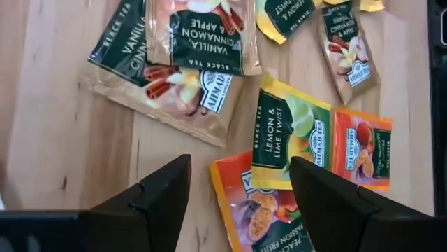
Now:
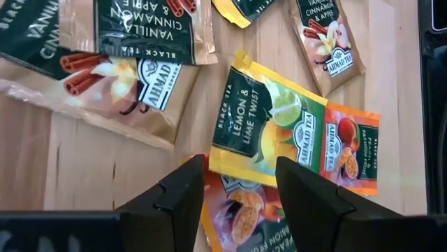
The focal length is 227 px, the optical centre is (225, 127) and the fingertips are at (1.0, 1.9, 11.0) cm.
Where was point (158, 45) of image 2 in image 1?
[216, 58]
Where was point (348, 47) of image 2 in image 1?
[366, 60]
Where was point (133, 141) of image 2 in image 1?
[194, 138]
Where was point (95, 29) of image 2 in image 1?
[170, 46]
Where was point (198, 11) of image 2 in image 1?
[245, 30]
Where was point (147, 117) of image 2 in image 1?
[206, 118]
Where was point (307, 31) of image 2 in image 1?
[332, 46]
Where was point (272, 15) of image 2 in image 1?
[302, 31]
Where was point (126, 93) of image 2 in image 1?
[191, 98]
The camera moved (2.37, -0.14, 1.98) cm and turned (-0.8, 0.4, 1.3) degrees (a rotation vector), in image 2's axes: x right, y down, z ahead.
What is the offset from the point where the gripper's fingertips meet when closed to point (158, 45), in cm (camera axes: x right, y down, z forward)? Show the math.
Same point in image 1: (216, 58)
Lens distortion: small
Corrected for the turn = (216, 58) rotated by (0.8, -0.4, -1.3) degrees = (213, 55)
Shift in x = 213 - 158 = 55 px
Pixels from centre = 213 - 225 = -12 px
Depth = (focal length * move right - pixels from centre * move ahead) / shift = (227 * 2.37 - (-12) * 1.98) / 55 = (537.99 - (-23.76)) / 55 = 561.75 / 55 = 10.2 cm
Right of the camera = (x - centre x) * depth / focal length = (158 - 225) * 10.2 / 227 = -3.0 cm
Down from the camera = (y - centre y) * depth / focal length = (45 - 127) * 10.2 / 227 = -3.7 cm
Offset = (right, down, depth) - fingertips = (-3.0, -3.7, 10.2) - (1.0, 1.9, 11.0) = (-4.0, -5.6, -0.8) cm
Between the fingers? no
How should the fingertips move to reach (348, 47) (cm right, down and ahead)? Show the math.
Same point in image 1: (366, 60)
Lens distortion: small
Corrected for the turn = (366, 60) rotated by (0.8, -0.4, -1.3) degrees = (363, 54)
Shift in x = 363 - 348 = 15 px
Pixels from centre = 363 - 225 = 138 px
Depth = (focal length * move right - pixels from centre * move ahead) / shift = (227 * 2.37 - 138 * 1.98) / 15 = (537.99 - 273.24) / 15 = 264.75 / 15 = 17.6 cm
Right of the camera = (x - centre x) * depth / focal length = (348 - 225) * 17.6 / 227 = 9.5 cm
Down from the camera = (y - centre y) * depth / focal length = (47 - 127) * 17.6 / 227 = -6.2 cm
Offset = (right, down, depth) - fingertips = (9.5, -6.2, 17.6) - (1.0, 1.9, 11.0) = (8.5, -8.1, 6.6) cm
Between the fingers? no
